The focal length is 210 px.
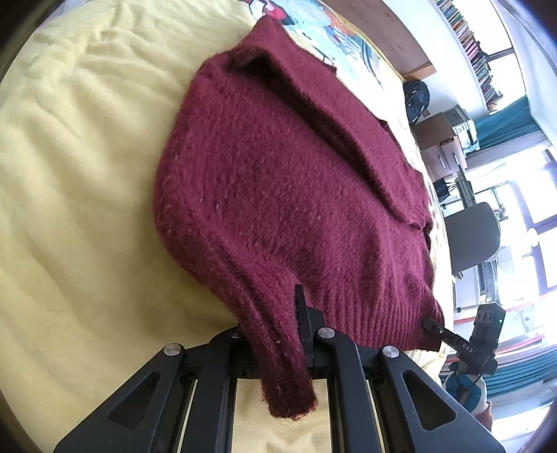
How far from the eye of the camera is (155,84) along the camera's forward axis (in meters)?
0.112

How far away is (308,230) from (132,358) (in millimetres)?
152

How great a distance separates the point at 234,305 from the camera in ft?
0.266

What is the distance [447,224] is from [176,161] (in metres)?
1.629

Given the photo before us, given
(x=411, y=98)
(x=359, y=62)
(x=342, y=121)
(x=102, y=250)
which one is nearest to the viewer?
(x=102, y=250)

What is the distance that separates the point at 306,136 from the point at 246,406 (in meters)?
0.242

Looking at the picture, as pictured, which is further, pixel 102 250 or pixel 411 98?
pixel 411 98

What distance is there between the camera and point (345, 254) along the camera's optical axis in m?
0.187

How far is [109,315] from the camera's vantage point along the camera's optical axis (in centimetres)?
8.7

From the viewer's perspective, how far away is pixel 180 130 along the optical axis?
11.3 centimetres

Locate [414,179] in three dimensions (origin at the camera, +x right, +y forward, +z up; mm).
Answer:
(278, 372, 112)

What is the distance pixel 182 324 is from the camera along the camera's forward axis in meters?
0.113

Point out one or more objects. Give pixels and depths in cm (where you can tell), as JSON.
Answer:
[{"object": "grey chair", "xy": [473, 236]}, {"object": "yellow blanket", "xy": [69, 208]}, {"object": "maroon sweater", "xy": [296, 181], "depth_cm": 16.6}]

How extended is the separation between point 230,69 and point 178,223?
0.146m

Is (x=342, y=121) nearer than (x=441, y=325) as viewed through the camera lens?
Yes

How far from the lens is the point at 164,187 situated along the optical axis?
0.321 ft

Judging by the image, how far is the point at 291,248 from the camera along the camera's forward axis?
0.153 meters

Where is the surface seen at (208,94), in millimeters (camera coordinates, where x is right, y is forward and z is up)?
(-52, 125, 101)
